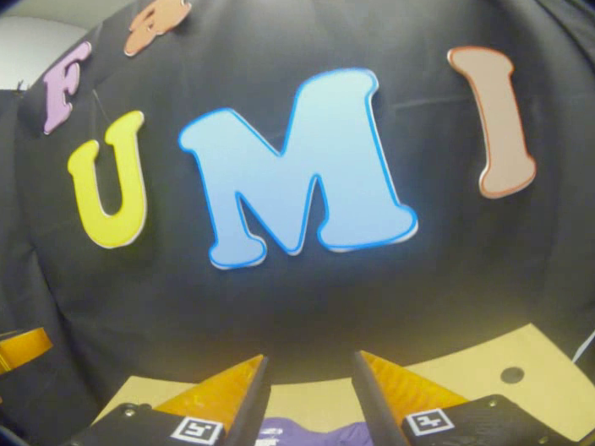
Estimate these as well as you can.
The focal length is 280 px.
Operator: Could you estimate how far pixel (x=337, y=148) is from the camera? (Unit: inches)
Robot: 16.0
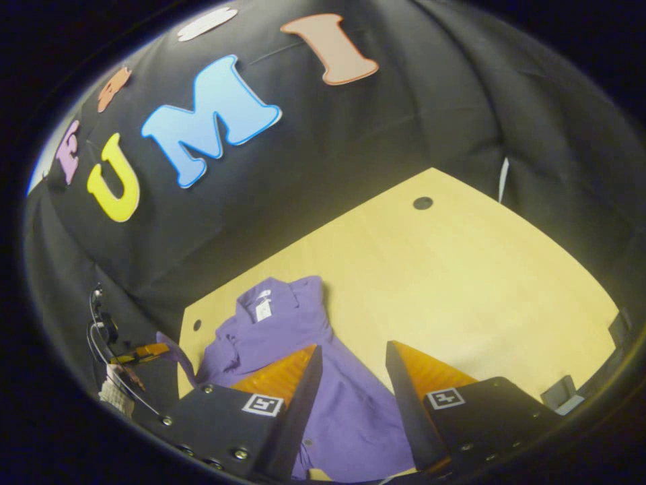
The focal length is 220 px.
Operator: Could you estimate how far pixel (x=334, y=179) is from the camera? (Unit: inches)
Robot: 24.0
